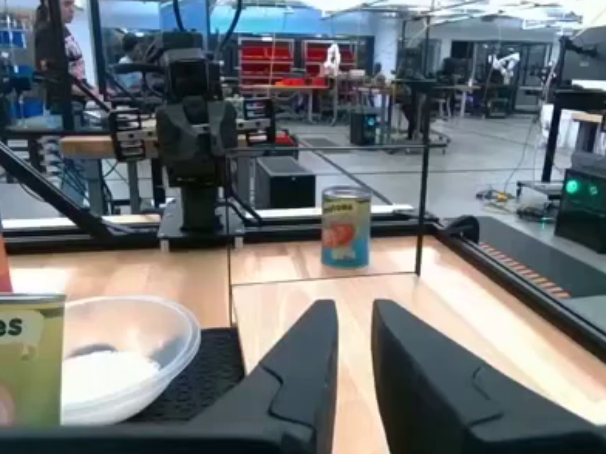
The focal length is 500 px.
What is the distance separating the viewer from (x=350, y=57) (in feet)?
15.94

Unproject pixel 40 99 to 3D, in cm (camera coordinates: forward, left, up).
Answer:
(214.2, 110.7, 53.8)

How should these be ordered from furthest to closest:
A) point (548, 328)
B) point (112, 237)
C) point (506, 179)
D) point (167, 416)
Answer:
point (506, 179), point (112, 237), point (548, 328), point (167, 416)

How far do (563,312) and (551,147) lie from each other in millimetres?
4092

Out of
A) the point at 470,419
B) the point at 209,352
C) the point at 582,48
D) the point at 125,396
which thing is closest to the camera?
the point at 470,419

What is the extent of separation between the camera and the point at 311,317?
3.72 inches

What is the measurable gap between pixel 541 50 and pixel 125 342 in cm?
525.2

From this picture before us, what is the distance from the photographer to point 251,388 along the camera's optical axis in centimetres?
6.7

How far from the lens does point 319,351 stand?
7.8 cm

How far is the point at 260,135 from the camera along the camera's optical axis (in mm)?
623

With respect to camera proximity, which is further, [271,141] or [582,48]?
[582,48]

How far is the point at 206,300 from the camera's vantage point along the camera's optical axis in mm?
574

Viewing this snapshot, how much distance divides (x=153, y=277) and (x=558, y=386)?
470 mm

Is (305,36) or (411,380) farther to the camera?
(305,36)

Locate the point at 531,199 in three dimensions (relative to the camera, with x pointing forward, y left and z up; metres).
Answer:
(4.412, -2.022, 0.239)

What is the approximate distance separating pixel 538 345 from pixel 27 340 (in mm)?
441

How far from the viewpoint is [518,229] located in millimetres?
3937

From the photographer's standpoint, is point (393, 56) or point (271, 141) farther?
point (393, 56)

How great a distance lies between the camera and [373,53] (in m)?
4.88

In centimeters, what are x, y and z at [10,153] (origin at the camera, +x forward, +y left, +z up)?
(68.1, 39.5, 9.9)

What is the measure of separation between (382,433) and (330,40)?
481.8cm

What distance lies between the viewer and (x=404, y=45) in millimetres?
4795

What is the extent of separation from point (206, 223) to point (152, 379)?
45.1cm
